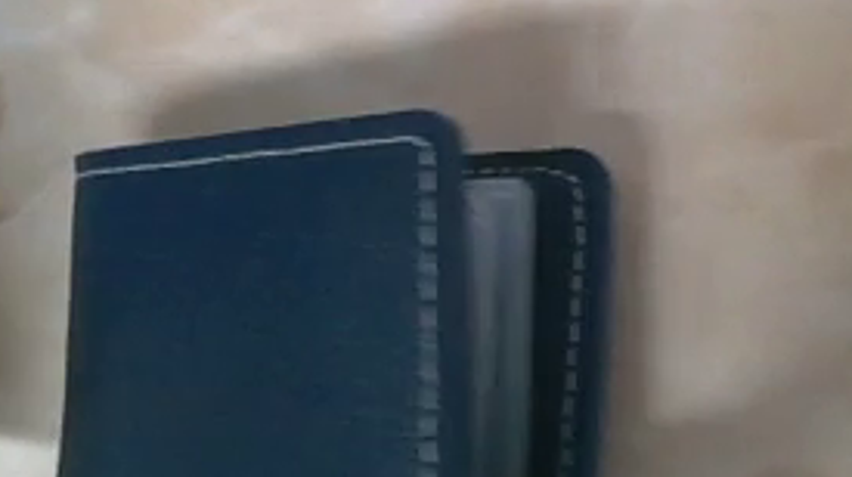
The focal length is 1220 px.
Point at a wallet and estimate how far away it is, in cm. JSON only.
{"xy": [339, 326], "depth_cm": 13.9}
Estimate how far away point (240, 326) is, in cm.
14.6
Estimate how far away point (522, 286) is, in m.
0.152
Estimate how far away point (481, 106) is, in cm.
17.0
